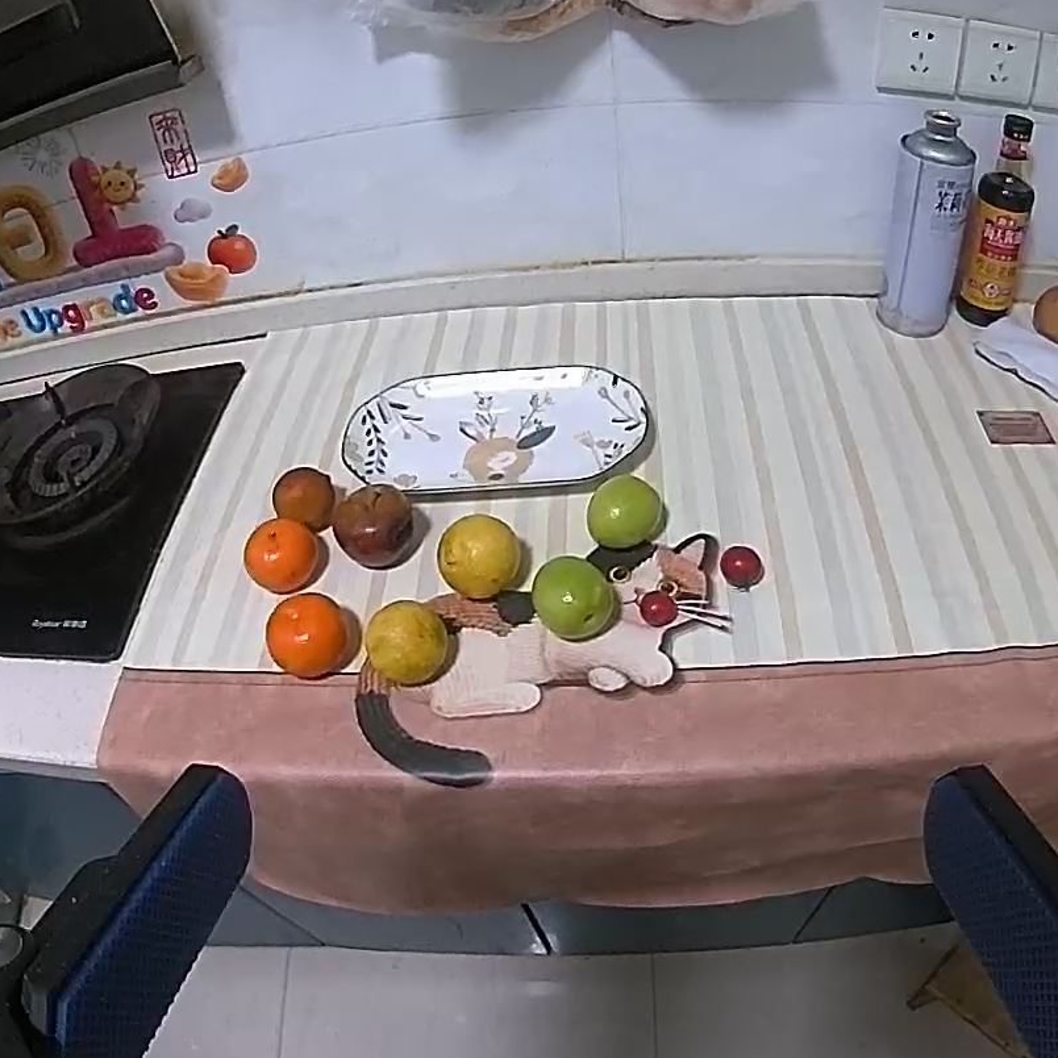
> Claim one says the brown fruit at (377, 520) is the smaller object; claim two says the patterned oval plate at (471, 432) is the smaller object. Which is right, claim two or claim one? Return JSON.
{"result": "claim one"}
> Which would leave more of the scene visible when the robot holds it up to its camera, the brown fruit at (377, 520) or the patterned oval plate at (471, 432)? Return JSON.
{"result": "the brown fruit"}
